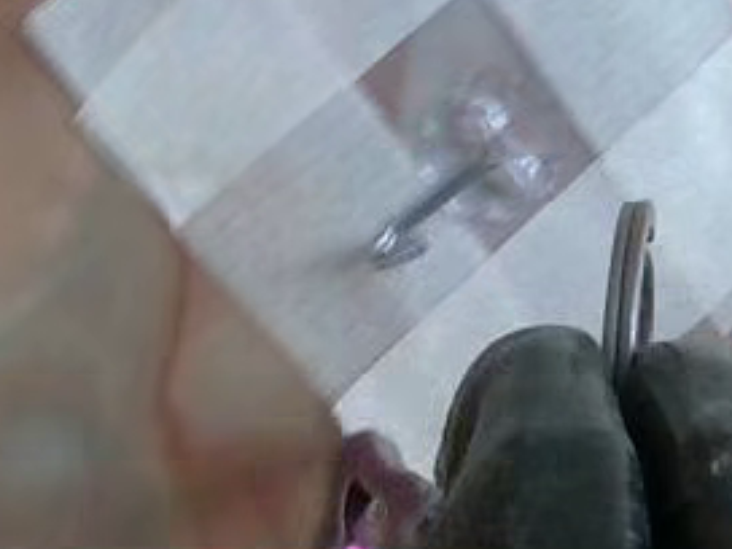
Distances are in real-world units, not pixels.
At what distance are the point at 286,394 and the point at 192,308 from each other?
19 millimetres

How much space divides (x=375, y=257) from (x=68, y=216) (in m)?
0.043

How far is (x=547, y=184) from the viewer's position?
165 millimetres

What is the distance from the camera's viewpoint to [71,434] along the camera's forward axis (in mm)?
162

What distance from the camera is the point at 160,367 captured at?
0.162 m

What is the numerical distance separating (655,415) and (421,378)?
0.094m

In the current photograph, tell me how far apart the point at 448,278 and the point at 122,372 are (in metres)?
0.049

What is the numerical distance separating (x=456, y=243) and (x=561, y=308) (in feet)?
0.068

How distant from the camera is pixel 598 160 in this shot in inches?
6.54

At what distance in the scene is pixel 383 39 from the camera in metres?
0.156

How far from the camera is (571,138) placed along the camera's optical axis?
0.540ft

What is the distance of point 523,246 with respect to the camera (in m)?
0.167

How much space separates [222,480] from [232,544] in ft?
0.036

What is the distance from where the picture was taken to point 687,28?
16.4 centimetres

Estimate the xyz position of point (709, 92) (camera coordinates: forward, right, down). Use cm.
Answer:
(16.7, 5.4, -2.9)

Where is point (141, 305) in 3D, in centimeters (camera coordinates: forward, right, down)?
(15.9, -3.1, 0.5)

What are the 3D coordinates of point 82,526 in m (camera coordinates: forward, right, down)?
(0.165, -0.041, 0.037)

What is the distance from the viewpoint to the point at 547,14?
6.29 inches
